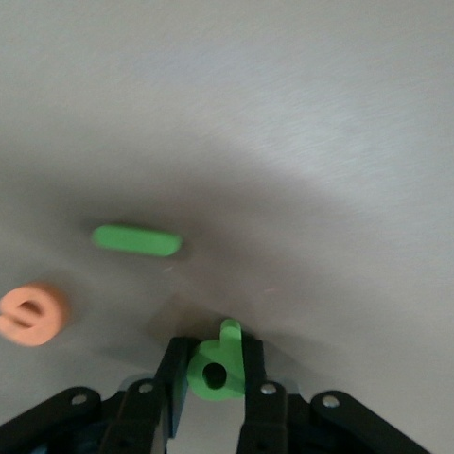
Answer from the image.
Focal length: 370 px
Measure the thin green bar at 136,239 for me, longest side.
1. 0.036 m
2. 0.007 m
3. 0.012 m
4. 0.021 m
Answer: 1
Could a parallel gripper set to 0.022 m close around the thin green bar at 136,239?
1. No
2. Yes
Answer: 2
I'd like the distance from the camera to the thin green bar at 136,239.
1. 0.074 m
2. 0.146 m
3. 0.038 m
Answer: 2
